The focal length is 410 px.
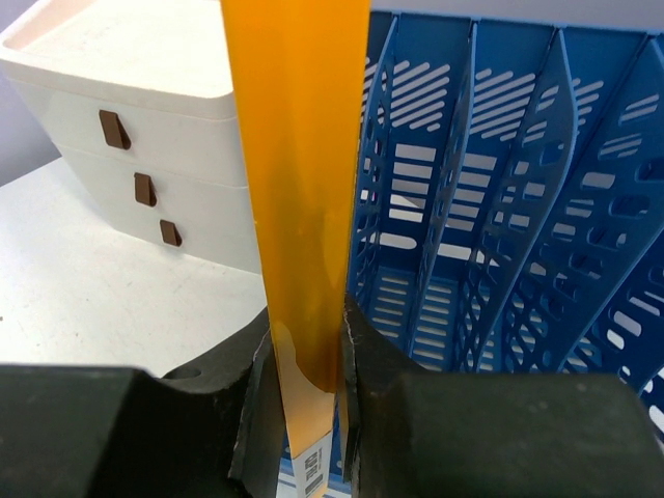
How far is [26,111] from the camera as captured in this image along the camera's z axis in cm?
63.9

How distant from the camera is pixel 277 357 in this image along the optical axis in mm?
98

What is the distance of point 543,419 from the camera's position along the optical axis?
1.22 inches

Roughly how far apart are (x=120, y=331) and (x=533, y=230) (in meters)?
0.451

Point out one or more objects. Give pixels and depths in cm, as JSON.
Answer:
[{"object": "folder", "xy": [301, 156], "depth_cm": 6.8}]

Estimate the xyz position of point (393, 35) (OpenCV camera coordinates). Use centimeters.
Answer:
(4.1, -14.7, 27.1)

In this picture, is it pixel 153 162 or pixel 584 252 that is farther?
pixel 153 162

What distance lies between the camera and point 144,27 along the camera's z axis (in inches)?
16.51

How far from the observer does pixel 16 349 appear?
1.532ft

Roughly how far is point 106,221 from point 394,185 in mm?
437

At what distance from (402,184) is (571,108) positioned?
0.610 feet

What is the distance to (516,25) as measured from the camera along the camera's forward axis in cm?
26.2

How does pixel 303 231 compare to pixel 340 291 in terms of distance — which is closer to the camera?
pixel 303 231

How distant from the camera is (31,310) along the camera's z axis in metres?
0.499

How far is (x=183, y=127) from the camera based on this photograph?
1.171 ft

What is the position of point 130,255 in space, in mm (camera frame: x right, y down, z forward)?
(-273, 1, 546)

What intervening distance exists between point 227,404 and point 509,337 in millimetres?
416

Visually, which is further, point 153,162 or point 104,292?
point 104,292
